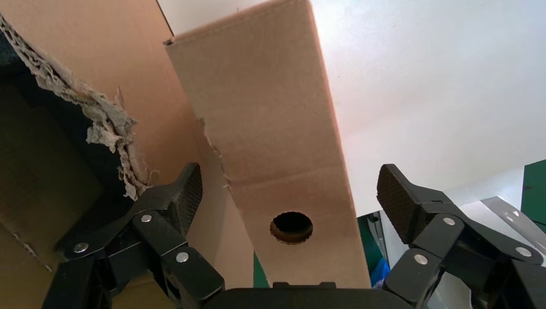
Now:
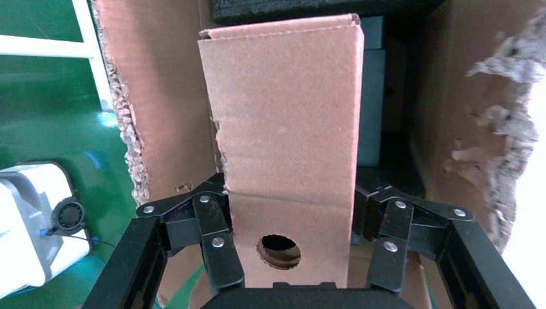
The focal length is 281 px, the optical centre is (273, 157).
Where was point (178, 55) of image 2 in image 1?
out of view
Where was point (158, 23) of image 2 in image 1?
out of view
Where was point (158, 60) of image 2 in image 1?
out of view
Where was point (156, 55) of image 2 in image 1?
out of view
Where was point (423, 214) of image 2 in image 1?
on the gripper
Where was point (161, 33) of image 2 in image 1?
out of view
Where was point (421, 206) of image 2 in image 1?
on the gripper
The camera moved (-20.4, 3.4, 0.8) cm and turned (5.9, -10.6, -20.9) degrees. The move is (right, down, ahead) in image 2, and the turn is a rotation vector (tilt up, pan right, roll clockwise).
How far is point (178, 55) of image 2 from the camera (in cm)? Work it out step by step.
Match in image 1: out of view, so can't triangulate
Estimated depth ~ 30.3 cm
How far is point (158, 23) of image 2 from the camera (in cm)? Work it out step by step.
Match in image 1: out of view, so can't triangulate
Estimated depth ~ 27.0 cm
